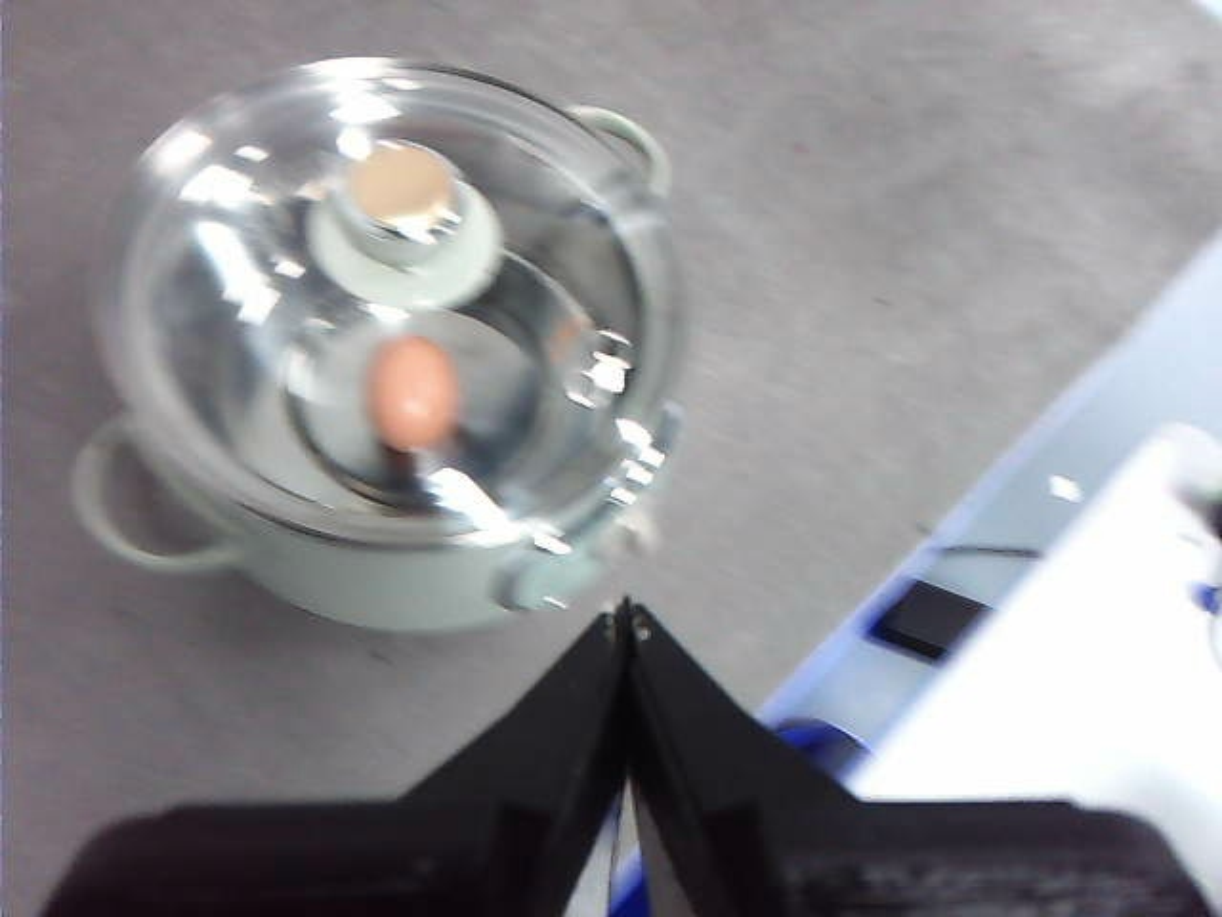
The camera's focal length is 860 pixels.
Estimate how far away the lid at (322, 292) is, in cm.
35.3
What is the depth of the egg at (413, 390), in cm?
43.0
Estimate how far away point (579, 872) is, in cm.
9.0
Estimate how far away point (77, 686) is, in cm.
41.4
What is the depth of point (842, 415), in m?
0.55
